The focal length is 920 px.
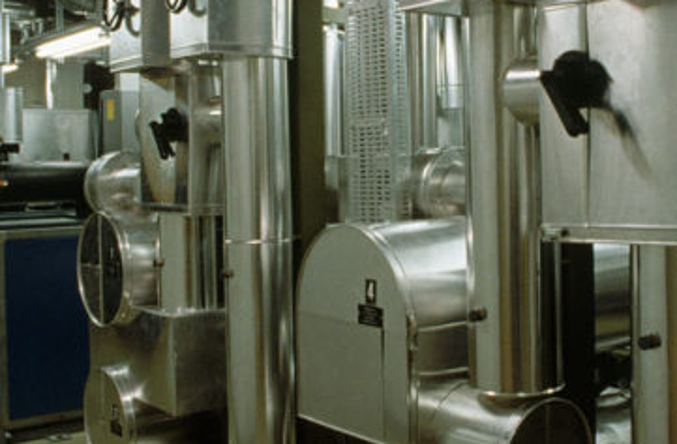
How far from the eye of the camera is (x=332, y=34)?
16.4 ft

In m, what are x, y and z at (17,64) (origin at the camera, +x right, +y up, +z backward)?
(-2.93, 1.46, -8.86)

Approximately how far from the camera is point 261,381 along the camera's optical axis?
2935mm

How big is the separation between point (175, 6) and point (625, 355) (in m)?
1.72

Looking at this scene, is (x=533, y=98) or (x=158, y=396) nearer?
(x=533, y=98)

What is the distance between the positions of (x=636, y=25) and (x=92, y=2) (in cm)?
506

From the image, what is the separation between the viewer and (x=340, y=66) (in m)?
5.14

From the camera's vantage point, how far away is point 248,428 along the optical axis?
2.94m

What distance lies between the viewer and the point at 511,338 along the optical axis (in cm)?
188

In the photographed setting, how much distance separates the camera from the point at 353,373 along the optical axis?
7.26ft

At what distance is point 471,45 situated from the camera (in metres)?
1.91

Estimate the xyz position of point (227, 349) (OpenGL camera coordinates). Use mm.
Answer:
(-344, -404, -3020)

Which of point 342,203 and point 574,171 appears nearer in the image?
point 574,171

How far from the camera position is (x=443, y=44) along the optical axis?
4.44m

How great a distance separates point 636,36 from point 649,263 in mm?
382

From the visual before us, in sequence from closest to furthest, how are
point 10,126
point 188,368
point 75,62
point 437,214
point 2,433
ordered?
point 437,214, point 188,368, point 2,433, point 10,126, point 75,62

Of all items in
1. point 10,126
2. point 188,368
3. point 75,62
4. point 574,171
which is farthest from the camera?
point 75,62

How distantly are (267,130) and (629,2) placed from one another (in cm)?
159

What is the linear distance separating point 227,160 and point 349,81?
1.54 feet

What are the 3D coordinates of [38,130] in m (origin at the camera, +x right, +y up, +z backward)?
(-2.15, 0.67, -6.96)

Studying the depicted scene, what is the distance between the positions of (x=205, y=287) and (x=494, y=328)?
155 centimetres

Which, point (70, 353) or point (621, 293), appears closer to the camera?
point (621, 293)

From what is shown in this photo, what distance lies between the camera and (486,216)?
1.88 meters
